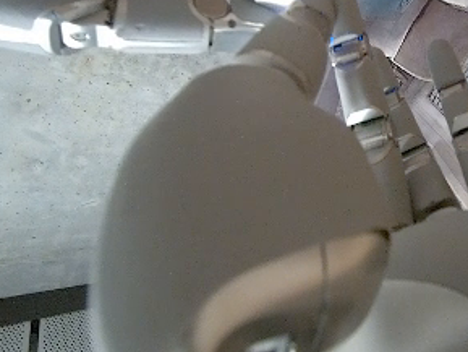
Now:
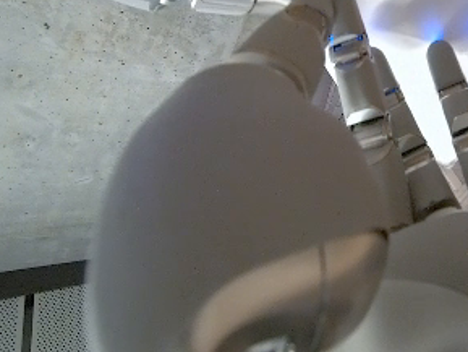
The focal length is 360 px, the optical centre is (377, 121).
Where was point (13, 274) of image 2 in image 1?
[20, 299]
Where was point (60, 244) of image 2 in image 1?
[67, 267]
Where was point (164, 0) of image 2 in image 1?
moved
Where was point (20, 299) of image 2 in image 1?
[25, 324]
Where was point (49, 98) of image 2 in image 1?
[57, 121]
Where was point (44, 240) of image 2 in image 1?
[51, 264]
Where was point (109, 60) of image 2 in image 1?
[117, 83]
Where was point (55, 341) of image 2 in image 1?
out of view
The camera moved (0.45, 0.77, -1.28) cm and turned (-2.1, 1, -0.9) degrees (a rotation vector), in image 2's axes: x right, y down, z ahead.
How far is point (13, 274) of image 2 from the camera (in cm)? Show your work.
Same point in image 1: (20, 299)
Lens distortion: small, but non-square pixels can throw off triangulation
Depth by eye ≈ 108.2 cm
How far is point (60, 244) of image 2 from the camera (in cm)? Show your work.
Same point in image 1: (67, 267)
Lens distortion: small, but non-square pixels can throw off triangulation
Depth by eye ≈ 110.7 cm
